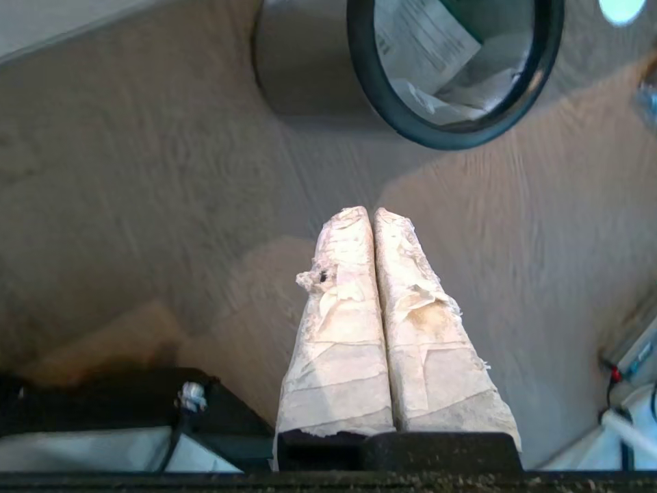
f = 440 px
the trash bag at x=477, y=95 distance to camera: 45.9 cm
the point at x=624, y=312 distance to camera: 108.2 cm
the point at x=50, y=329 distance to camera: 64.6 cm
the point at x=318, y=160 distance to camera: 71.8 cm
the point at x=563, y=370 distance to camera: 105.8 cm
